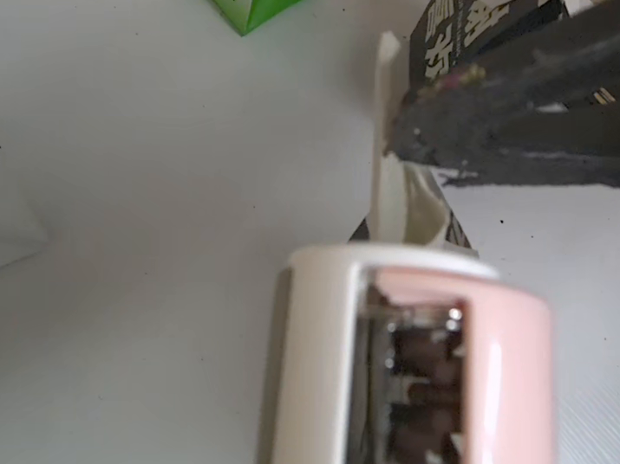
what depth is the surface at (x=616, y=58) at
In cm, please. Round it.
8 cm.
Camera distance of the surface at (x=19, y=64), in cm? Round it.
The surface at (x=19, y=64) sits about 47 cm away.
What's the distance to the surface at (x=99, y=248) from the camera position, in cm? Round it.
Roughly 42 cm.
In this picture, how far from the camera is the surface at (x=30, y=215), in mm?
It's roughly 414 mm from the lens.
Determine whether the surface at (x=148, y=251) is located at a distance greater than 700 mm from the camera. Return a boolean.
False
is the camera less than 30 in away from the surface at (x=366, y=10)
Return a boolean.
True
